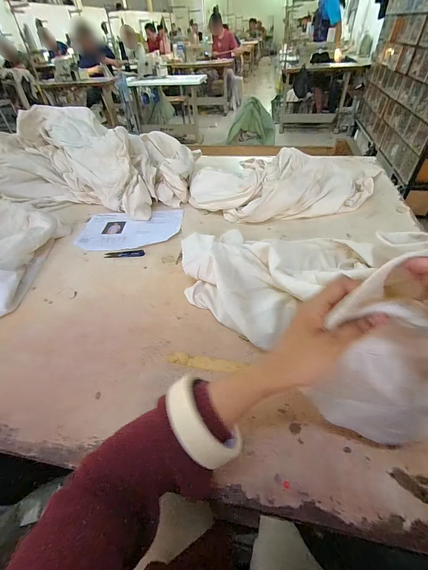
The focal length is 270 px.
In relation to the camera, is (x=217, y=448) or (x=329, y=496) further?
(x=329, y=496)

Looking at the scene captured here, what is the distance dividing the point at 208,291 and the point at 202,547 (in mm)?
448

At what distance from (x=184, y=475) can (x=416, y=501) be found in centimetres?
28.2

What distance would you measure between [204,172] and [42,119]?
0.629 m

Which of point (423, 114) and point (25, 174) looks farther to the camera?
point (423, 114)

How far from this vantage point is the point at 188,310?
550mm

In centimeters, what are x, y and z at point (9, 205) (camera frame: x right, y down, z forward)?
(-60.9, -23.7, 79.0)

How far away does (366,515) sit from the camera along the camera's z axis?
1.020 feet

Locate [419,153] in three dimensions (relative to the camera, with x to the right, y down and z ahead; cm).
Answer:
(132.9, -85.0, 171.8)

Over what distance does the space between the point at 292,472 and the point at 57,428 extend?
344mm

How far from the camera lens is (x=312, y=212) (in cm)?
76.8

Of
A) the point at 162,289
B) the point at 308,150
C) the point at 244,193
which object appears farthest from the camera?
the point at 308,150

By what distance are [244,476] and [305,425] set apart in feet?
0.371

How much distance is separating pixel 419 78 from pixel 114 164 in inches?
87.92

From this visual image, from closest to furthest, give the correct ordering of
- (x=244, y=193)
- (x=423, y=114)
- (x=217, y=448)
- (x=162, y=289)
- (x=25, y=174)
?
1. (x=217, y=448)
2. (x=162, y=289)
3. (x=244, y=193)
4. (x=25, y=174)
5. (x=423, y=114)

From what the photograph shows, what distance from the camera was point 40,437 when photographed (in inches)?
15.31

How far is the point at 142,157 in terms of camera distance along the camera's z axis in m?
0.838

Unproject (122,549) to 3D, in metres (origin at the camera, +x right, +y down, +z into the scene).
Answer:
(-0.097, 0.280, 0.280)

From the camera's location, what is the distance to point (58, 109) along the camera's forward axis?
2.985ft

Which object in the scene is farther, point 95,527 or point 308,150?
point 308,150

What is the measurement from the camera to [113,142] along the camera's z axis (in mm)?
795

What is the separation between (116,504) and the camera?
288mm

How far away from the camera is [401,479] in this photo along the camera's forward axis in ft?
1.097
